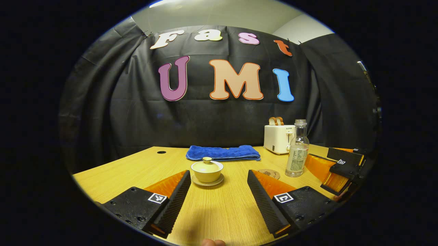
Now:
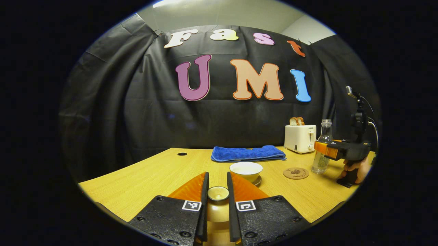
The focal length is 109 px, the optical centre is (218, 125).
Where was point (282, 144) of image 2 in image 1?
[261, 144]
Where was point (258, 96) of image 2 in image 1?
[236, 96]
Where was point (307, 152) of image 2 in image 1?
[285, 153]
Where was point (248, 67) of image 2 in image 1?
[227, 67]
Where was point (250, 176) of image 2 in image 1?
[209, 174]
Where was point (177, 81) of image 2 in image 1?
[159, 82]
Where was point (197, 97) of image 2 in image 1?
[176, 98]
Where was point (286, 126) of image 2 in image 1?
[265, 126]
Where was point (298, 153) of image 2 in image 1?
[276, 154]
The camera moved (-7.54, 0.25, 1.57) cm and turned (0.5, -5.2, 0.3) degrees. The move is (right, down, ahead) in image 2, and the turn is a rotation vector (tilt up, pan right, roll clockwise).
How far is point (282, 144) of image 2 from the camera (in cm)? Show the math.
In image 1: (261, 144)
Lens distortion: too large to triangulate
Estimated depth ≈ 64.3 cm
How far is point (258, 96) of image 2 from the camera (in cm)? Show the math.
In image 1: (236, 96)
Lens distortion: too large to triangulate
Estimated depth ≈ 59.7 cm
